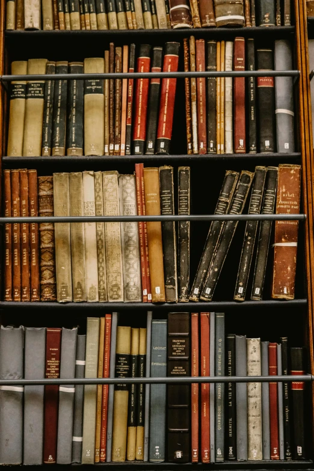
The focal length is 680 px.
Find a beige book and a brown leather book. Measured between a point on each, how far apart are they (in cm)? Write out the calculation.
Beige book: pixel (90, 391), depth: about 155.7 cm
Brown leather book: pixel (286, 232), depth: about 159.9 cm
Offset in the image plane: about 58.2 cm
Depth offset = 159.9 - 155.7 = 4.2 cm
Distance = sqrt(offset in the image plane^2 + depth offset^2) = sqrt(58.2^2 + 4.2^2) = 58.4 cm
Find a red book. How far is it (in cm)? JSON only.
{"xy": [205, 387], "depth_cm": 155.2}
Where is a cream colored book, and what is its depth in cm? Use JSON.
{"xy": [90, 237], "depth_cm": 160.3}
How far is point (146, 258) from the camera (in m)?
1.601
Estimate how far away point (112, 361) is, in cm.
156.8
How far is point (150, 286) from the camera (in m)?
1.596
